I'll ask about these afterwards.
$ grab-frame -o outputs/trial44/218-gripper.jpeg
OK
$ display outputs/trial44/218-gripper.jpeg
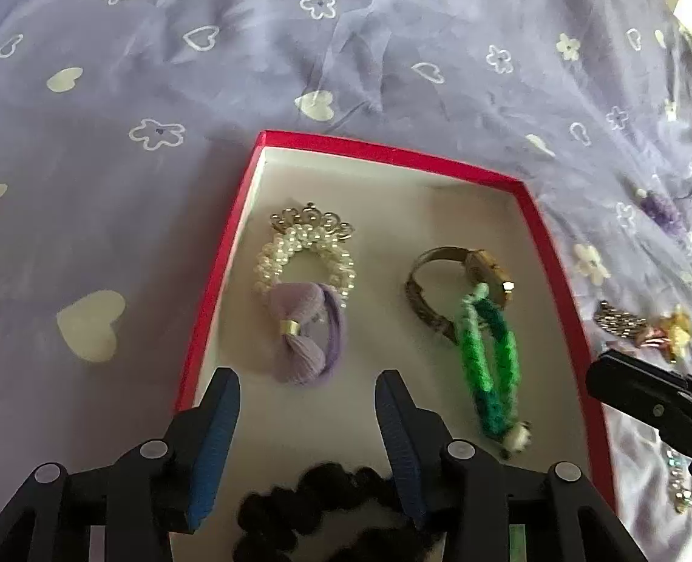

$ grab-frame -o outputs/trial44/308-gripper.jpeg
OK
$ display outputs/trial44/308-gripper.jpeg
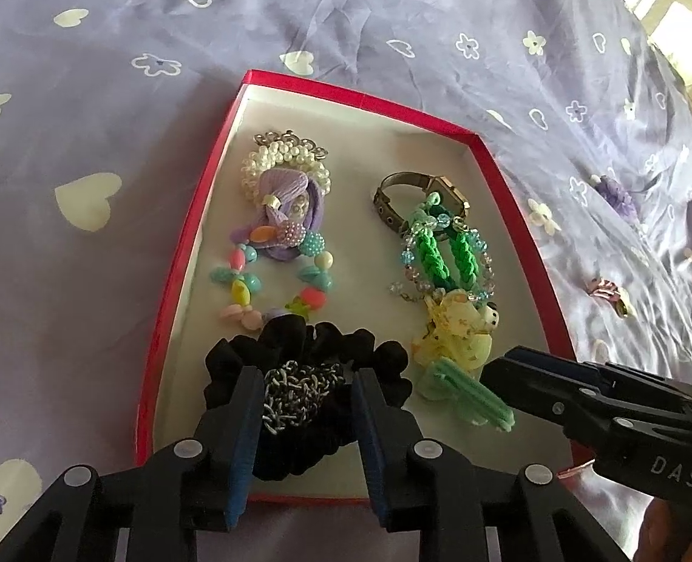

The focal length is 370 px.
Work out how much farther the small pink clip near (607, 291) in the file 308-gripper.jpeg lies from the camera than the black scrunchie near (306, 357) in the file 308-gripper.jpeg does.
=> 15.8 cm.
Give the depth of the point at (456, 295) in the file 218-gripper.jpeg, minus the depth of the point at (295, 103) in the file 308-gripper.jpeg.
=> -5.4 cm.
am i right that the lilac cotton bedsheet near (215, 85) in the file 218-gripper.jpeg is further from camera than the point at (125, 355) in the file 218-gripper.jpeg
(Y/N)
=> Y.
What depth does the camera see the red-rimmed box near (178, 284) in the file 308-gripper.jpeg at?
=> 13.8 cm.
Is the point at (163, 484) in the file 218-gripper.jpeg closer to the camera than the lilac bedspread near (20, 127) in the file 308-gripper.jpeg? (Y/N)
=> Y.
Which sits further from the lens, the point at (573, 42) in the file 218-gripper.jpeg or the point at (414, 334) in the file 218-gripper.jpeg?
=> The point at (573, 42) in the file 218-gripper.jpeg.
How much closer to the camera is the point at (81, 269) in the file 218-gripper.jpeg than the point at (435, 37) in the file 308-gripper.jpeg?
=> 26.4 cm.
